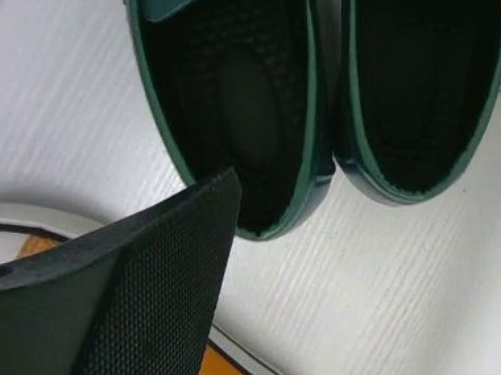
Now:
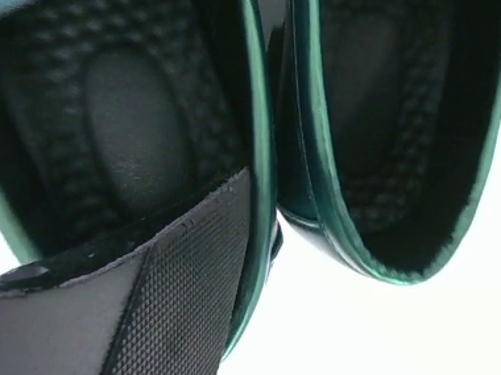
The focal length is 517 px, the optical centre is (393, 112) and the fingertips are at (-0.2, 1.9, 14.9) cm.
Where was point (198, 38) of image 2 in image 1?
[287, 40]
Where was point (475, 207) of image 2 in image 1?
[471, 154]
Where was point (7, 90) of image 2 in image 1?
[175, 73]
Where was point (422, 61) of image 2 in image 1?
[451, 62]
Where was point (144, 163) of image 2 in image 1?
[250, 126]
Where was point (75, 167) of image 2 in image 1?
[209, 125]
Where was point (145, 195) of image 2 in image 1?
[250, 148]
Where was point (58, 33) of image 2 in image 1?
[204, 38]
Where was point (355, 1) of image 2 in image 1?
[399, 19]
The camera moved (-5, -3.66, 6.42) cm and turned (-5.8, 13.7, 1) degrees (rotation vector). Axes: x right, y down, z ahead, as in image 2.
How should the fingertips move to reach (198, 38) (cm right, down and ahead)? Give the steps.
Same point in image 1: (287, 40)
Lens distortion: small
Corrected for the turn = (287, 40) rotated by (5.8, -13.7, -1) degrees = (143, -20)
Shift in y = -20 − 38 = -58 px
Pixels from centre = -20 − 112 = -132 px
Depth = (focal length × move down − pixels from centre × move ahead) ÷ shift = (517 × (-3.66) − (-132) × 6.42) ÷ (-58) = (-1892.22 − (-847.44)) ÷ (-58) = -1044.78 ÷ (-58) = 18.0 cm
Right of the camera = (x − centre x) × depth ÷ focal length = (198 − 393) × 18.0 ÷ 517 = -6.8 cm
Down from the camera = (y − centre y) × depth ÷ focal length = (38 − 112) × 18.0 ÷ 517 = -2.6 cm
Offset = (right, down, depth) − fingertips = (-6.8, -2.6, 18.0) − (-0.2, 1.9, 14.9) = (-6.6, -4.5, 3.1) cm
Between the fingers? no
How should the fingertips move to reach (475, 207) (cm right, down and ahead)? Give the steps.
Same point in image 1: (471, 154)
Lens distortion: small
Corrected for the turn = (471, 154) rotated by (5.8, -13.7, -1) degrees = (347, 101)
Shift in x = 347 − 475 = -128 px
Pixels from centre = 347 − 393 = -46 px
Depth = (focal length × move right − pixels from centre × move ahead) ÷ shift = (517 × (-5) − (-46) × 6.42) ÷ (-128) = (-2585 − (-295.32)) ÷ (-128) = -2289.68 ÷ (-128) = 17.9 cm
Right of the camera = (x − centre x) × depth ÷ focal length = (475 − 393) × 17.9 ÷ 517 = 2.8 cm
Down from the camera = (y − centre y) × depth ÷ focal length = (207 − 112) × 17.9 ÷ 517 = 3.3 cm
Offset = (right, down, depth) − fingertips = (2.8, 3.3, 17.9) − (-0.2, 1.9, 14.9) = (3.0, 1.4, 3.0) cm
Between the fingers? no
